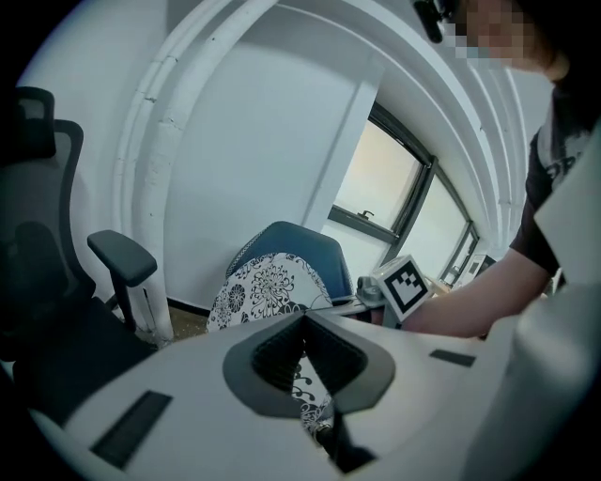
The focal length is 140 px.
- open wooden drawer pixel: Open wooden drawer not found
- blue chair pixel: (x=309, y=246)
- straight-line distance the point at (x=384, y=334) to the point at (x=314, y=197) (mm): 620
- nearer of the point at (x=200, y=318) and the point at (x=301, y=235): point at (x=301, y=235)
